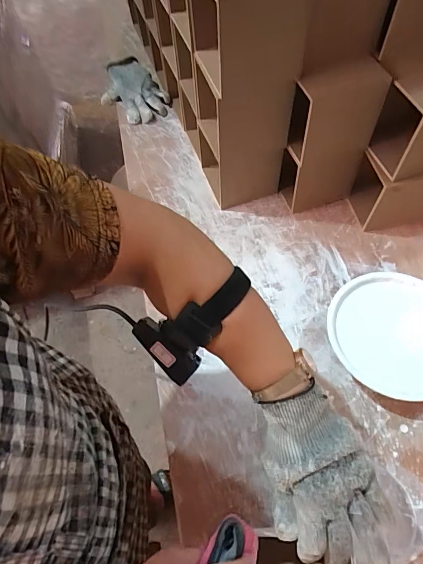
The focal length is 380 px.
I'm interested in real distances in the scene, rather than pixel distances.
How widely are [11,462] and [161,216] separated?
19.7cm

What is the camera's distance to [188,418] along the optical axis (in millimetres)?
504

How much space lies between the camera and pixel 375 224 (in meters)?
0.63

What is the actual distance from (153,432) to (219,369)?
2.439 ft

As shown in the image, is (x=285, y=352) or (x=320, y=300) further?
(x=320, y=300)

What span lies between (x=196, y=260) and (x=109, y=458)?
0.24m

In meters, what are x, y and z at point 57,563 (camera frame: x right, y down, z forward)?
(-0.110, 0.200, 0.271)

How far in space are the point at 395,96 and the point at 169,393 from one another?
500 millimetres

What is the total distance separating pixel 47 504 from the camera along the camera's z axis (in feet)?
0.76

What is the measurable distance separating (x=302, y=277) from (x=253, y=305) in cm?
29.7

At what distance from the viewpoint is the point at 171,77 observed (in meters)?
0.80

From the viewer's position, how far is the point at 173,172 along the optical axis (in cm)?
75.3

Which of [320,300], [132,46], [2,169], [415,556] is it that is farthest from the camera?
[132,46]

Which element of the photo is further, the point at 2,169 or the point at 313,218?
the point at 313,218

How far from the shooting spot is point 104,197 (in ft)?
0.90

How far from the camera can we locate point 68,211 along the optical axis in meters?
0.25

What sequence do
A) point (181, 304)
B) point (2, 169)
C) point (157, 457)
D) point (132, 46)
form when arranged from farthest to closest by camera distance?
1. point (157, 457)
2. point (132, 46)
3. point (181, 304)
4. point (2, 169)

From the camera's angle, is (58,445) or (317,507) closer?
(58,445)

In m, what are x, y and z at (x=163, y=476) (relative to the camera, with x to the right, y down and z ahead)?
(-0.133, 0.541, 1.057)

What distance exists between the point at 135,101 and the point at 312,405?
2.495ft

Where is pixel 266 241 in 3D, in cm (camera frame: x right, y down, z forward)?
(9.2, -6.8, 64.3)

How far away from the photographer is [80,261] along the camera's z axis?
26.0cm

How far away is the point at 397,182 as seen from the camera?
1.789 ft
